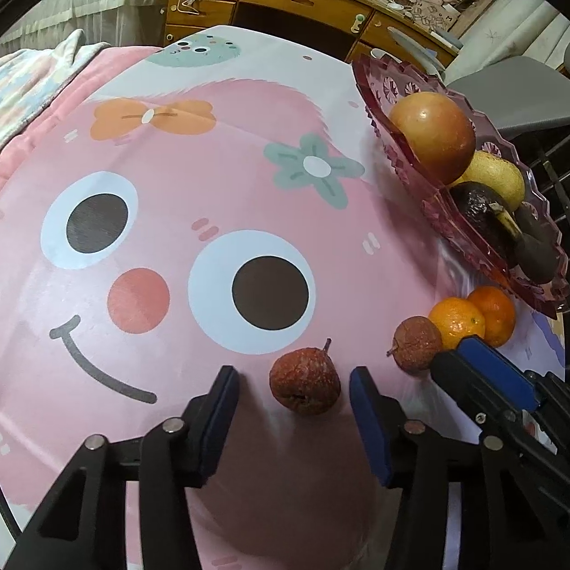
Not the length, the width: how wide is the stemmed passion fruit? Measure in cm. 3.0
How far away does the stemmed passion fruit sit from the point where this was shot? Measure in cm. 11.1
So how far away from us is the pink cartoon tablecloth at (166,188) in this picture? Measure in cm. 14.4
